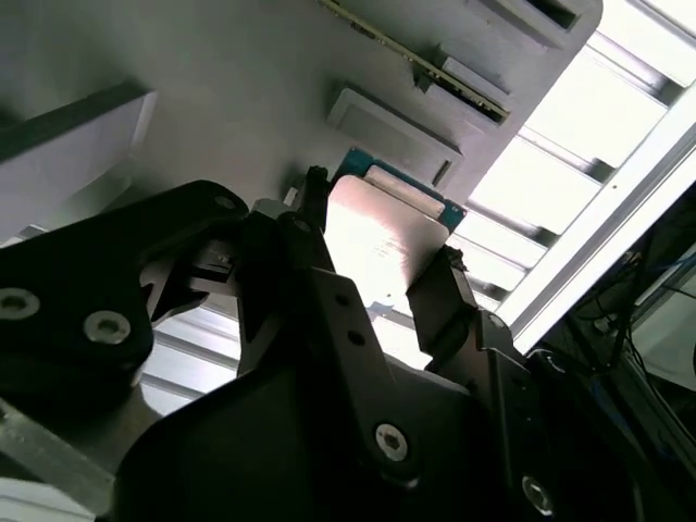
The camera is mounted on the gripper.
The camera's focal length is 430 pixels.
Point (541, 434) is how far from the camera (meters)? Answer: about 0.080m
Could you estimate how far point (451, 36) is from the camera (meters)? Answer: about 0.165m
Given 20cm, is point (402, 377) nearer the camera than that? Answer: yes
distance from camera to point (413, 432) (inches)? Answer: about 2.6in
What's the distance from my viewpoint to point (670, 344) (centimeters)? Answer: about 117.3cm
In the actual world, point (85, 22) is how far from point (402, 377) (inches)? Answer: about 7.1in
